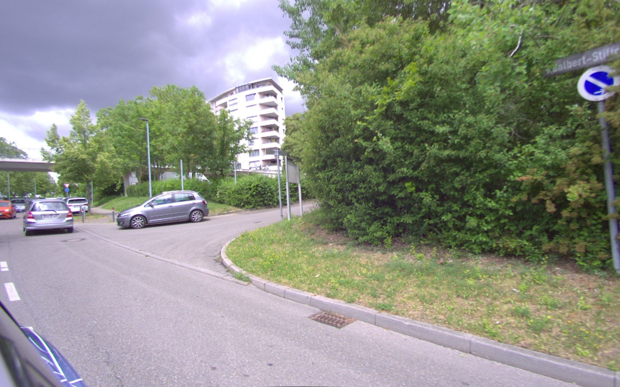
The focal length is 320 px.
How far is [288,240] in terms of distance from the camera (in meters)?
8.25

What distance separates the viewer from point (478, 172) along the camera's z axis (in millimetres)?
5134

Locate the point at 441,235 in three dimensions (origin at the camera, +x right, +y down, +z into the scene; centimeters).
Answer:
(264, 81, 626)

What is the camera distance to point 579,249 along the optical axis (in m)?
4.42

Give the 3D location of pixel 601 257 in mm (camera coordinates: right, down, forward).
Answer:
(3879, 827, 4225)

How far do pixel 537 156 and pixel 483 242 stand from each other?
4.86 feet

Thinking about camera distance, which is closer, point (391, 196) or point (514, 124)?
point (514, 124)

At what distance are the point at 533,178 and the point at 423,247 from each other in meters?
2.15

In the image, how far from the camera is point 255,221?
15.4m

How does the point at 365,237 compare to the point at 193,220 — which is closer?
the point at 365,237

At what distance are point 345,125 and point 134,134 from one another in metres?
30.2

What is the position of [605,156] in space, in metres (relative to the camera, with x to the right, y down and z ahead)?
(3.61, -0.42, 3.86)

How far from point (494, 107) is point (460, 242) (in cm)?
228

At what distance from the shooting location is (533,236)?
16.4ft

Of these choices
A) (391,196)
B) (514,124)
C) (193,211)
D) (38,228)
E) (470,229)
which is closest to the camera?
(514,124)

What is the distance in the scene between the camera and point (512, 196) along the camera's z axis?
474 centimetres

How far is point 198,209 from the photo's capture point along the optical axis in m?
15.9

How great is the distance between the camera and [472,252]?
542 centimetres

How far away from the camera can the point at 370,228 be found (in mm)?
6732

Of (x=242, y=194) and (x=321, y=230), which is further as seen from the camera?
(x=242, y=194)

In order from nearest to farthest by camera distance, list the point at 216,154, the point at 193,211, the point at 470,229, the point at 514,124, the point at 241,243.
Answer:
the point at 514,124 < the point at 470,229 < the point at 241,243 < the point at 193,211 < the point at 216,154

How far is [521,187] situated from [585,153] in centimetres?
116

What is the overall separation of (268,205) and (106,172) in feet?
38.8
